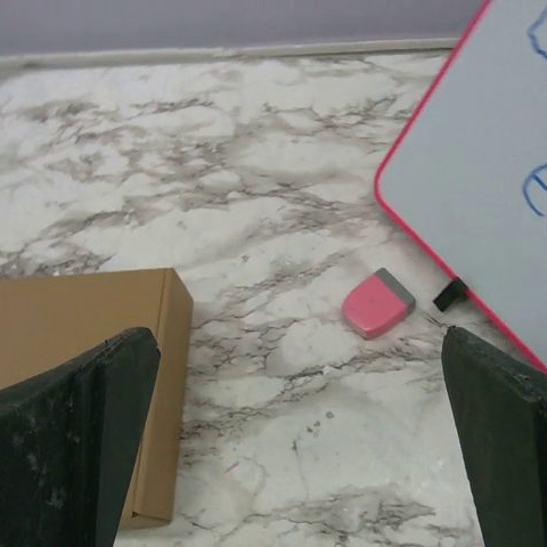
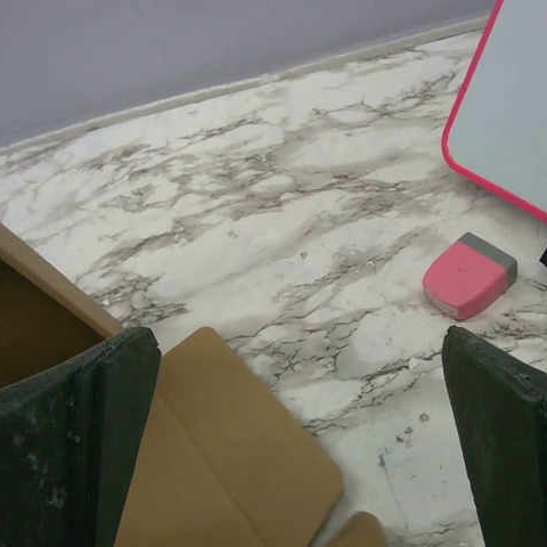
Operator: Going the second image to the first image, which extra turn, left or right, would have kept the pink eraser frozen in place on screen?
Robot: left
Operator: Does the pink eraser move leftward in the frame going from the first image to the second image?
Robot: no
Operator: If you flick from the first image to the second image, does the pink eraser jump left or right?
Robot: right
